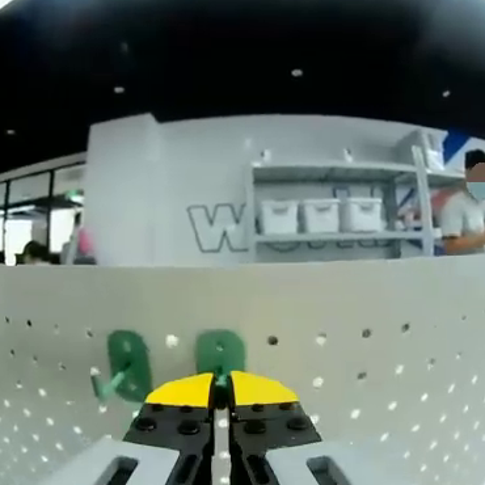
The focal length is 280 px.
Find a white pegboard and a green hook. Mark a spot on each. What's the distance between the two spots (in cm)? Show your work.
White pegboard: pixel (387, 353), depth: about 12.8 cm
Green hook: pixel (218, 353), depth: about 13.2 cm
Difference in the image plane: about 9.5 cm
Depth difference = 13.2 - 12.8 = 0.4 cm
Total distance = sqrt(difference in the image plane^2 + depth difference^2) = sqrt(9.5^2 + 0.4^2) = 9.5 cm
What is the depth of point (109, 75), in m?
2.016
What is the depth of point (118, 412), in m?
0.140
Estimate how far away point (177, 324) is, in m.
0.138
